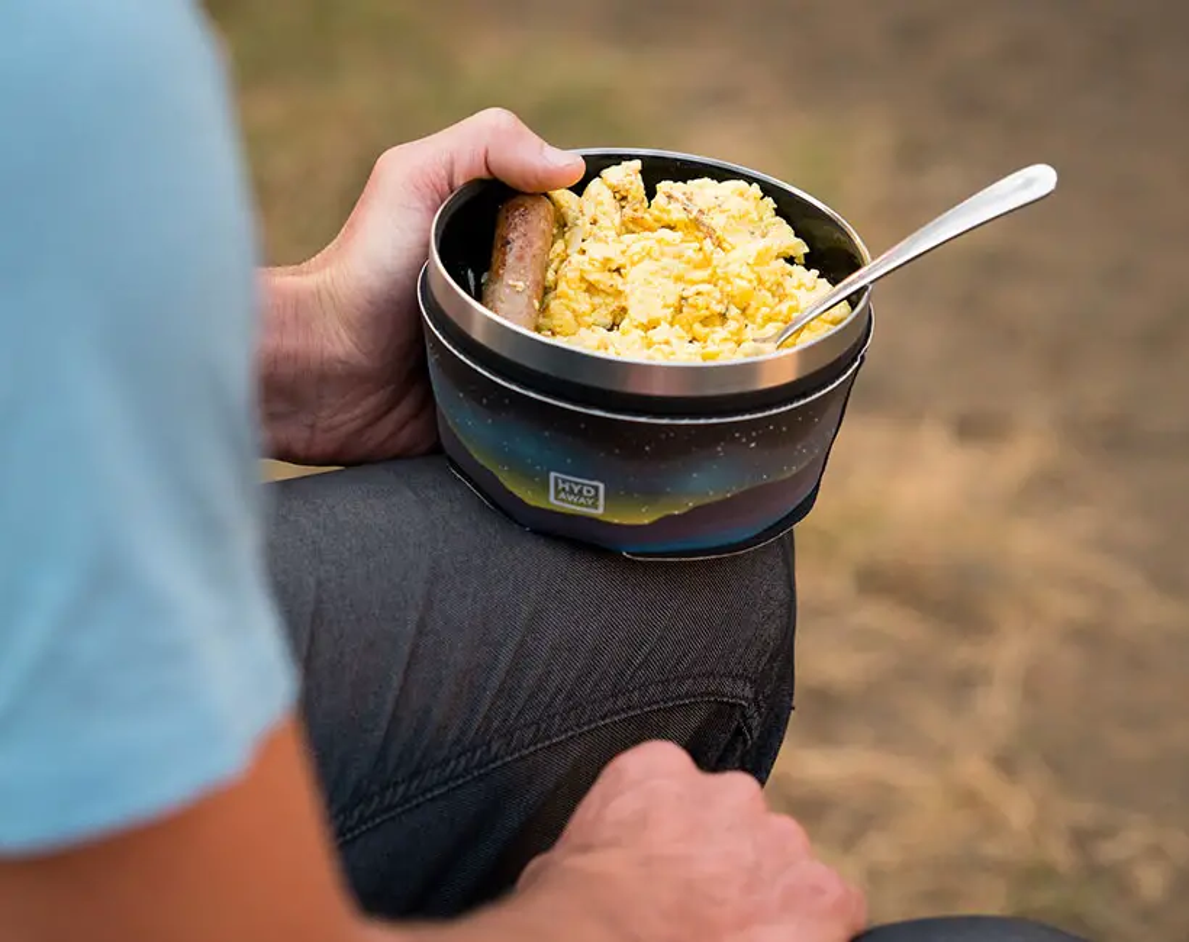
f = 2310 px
> What's the camera depth reading for the food in bowl?
79.2 centimetres
> how far away is the browned sausage link located at (519, 260) from the food in bowl located at (656, 270)
4.7 centimetres
> Let me know the depth of the browned sausage link.
79.1 centimetres
> Guess how far the metal spoon is from the lens.
78.9 centimetres
> camera to the stainless steel bowl rim located at (627, 365) distance pls
71.4 centimetres
> What is the distance between the camera and point (569, 265)?
79.5 centimetres
